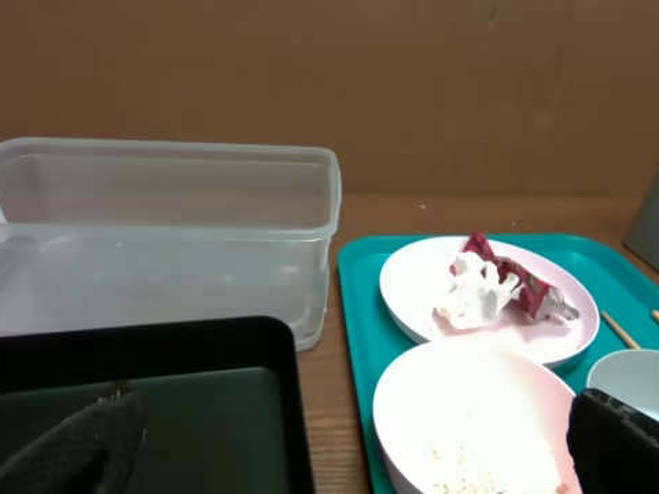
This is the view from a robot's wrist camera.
- the cardboard wall at pixel (357, 83) z distance from camera: 54.9 cm
- camera proximity pixel (327, 146) vs pixel (448, 372): pixel (448, 372)
- pixel (485, 286) observed depth: 35.2 cm
- pixel (143, 301) depth (from camera): 32.7 cm
- straight-line distance the cardboard wall at pixel (357, 83) to pixel (308, 150): 16.6 cm
- pixel (28, 148) camera distance: 43.4 cm
- sensor-to-pixel (308, 150) distance: 43.6 cm
